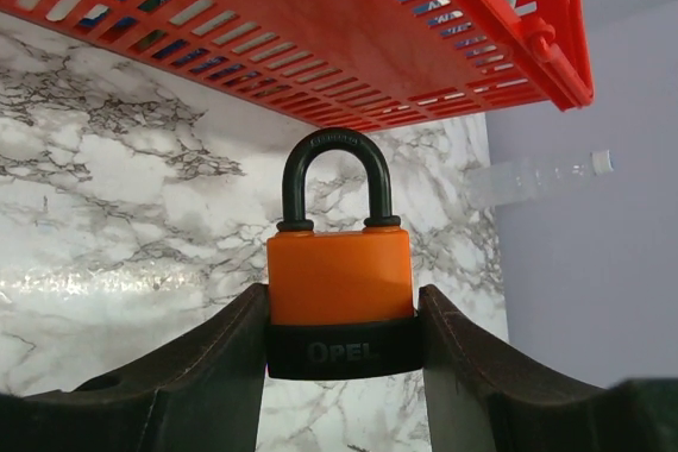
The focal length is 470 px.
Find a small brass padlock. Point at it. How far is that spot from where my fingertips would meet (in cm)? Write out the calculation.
Where the fingertips would meet: pixel (344, 294), depth ≈ 14.9 cm
Small brass padlock: pixel (344, 324), depth ≈ 12.8 cm
Ahead = object depth − fingertip depth = 12.8 − 14.9 = -2.1 cm
Right of the fingertips ≈ 0.1 cm
Down from the fingertips ≈ 0.6 cm
Distance = √(ahead² + right² + down²) = √((-2.1)² + 0.1² + 0.6²) = 2.2 cm
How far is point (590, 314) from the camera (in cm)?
76.3
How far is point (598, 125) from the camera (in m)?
0.783
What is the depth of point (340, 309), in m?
0.129
